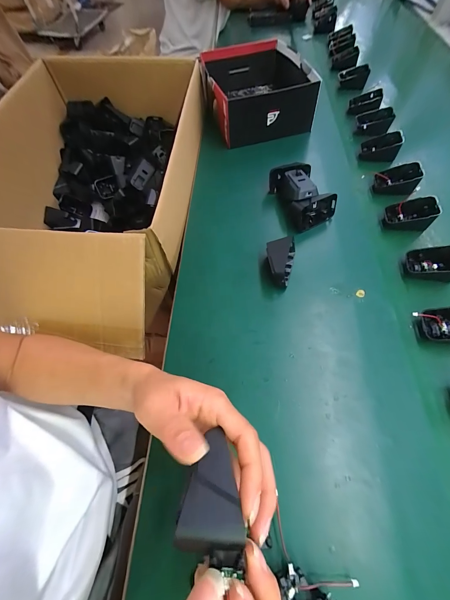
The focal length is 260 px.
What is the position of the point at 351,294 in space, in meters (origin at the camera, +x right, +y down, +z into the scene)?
(0.175, -0.008, 0.359)

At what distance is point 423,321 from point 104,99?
2.644 ft

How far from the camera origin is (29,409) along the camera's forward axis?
32.9 cm

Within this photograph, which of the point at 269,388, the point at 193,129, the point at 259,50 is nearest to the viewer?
the point at 269,388

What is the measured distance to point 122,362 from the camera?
0.272m

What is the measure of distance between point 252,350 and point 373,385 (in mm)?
144

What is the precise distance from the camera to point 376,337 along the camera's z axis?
1.068 feet

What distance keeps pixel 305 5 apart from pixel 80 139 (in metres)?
1.050

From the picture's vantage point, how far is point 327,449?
268 mm

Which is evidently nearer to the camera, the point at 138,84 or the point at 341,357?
the point at 341,357

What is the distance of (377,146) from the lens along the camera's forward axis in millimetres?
509

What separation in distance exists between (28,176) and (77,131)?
0.801ft

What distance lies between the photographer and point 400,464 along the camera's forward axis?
26.3 cm

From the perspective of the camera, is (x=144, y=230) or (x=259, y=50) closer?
(x=144, y=230)

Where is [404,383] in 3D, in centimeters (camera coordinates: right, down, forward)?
(20.7, 9.6, 29.9)

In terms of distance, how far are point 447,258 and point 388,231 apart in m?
0.100

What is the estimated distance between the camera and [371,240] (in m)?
0.437

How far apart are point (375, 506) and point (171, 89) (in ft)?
2.904

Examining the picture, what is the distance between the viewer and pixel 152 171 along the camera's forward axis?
0.580m

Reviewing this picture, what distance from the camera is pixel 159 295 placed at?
19.00 inches

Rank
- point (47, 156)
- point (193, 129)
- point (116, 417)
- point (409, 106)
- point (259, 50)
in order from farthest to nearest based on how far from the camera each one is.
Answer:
point (409, 106), point (47, 156), point (259, 50), point (193, 129), point (116, 417)

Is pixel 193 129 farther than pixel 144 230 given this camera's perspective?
Yes

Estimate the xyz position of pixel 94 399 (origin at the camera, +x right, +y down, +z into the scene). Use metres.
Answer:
(-0.146, 0.111, 0.289)
